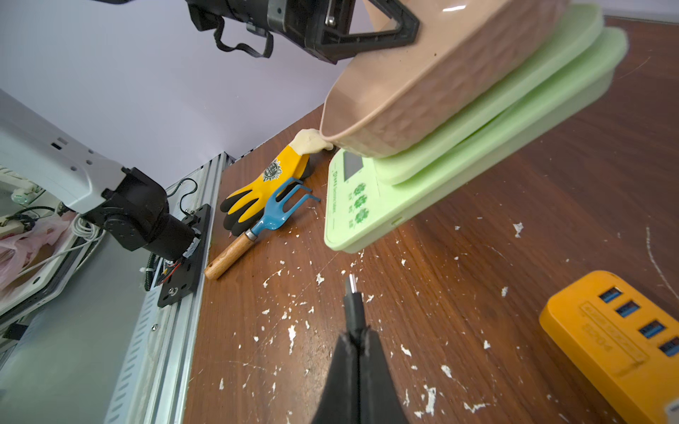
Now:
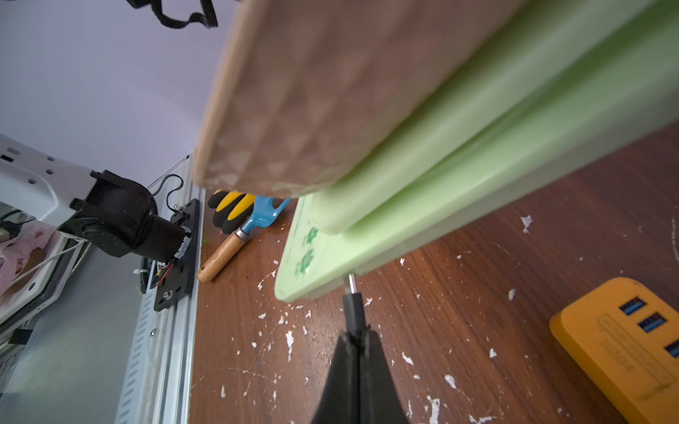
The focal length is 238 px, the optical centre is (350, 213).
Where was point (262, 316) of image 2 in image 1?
[266, 312]
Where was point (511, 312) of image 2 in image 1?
[504, 307]
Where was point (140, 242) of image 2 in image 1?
[153, 238]
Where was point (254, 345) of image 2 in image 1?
[256, 338]
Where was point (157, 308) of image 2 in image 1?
[160, 305]
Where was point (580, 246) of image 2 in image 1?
[567, 250]
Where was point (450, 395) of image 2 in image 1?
[446, 384]
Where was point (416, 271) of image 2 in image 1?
[416, 270]
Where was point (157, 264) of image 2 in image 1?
[164, 263]
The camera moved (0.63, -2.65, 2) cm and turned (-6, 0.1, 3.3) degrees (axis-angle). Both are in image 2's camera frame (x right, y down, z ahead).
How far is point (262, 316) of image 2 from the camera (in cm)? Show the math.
Same point in image 1: (266, 312)
Lens distortion: small
Without the rotation = (266, 312) rotated by (6, -0.1, -3.3) degrees = (274, 288)
Shift in y = 288 − 316 = -28 px
Pixels from centre = 288 − 213 = 75 px
Depth = (focal length × move down − pixels from centre × move ahead) ÷ shift = (238 × (-2.65) − 75 × 2) ÷ (-28) = (-630.7 − 150) ÷ (-28) = -780.7 ÷ (-28) = 27.9 cm
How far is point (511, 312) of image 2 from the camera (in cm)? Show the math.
Same point in image 1: (504, 307)
Lens distortion: small
Without the rotation = (504, 307) rotated by (6, -0.1, -3.3) degrees = (503, 271)
Shift in y = 271 − 312 = -41 px
Pixels from centre = 271 − 213 = 58 px
Depth = (focal length × move down − pixels from centre × move ahead) ÷ shift = (238 × (-2.65) − 58 × 2) ÷ (-41) = (-630.7 − 116) ÷ (-41) = -746.7 ÷ (-41) = 18.2 cm
